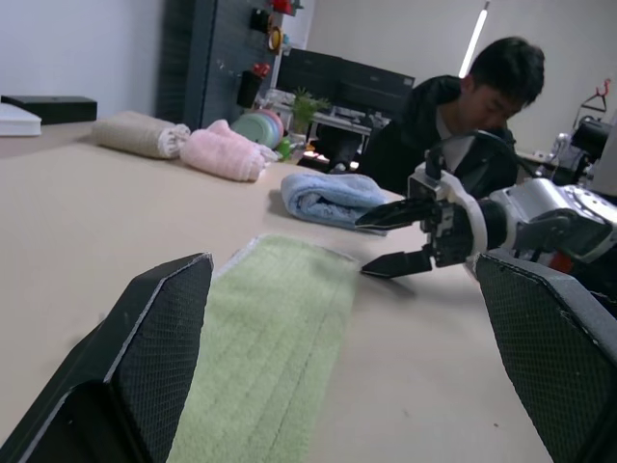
Prompt: Find the depth of the seated person at pixel [454, 115]. Answer in cm.
Response: Approx. 94.0 cm.

Prompt: Estimate depth: point [409, 436]. Answer in cm.
Response: Approx. 21.0 cm.

Prompt: Which object, point [529, 357] or point [272, 179], has more distance to the camera?
Response: Point [272, 179].

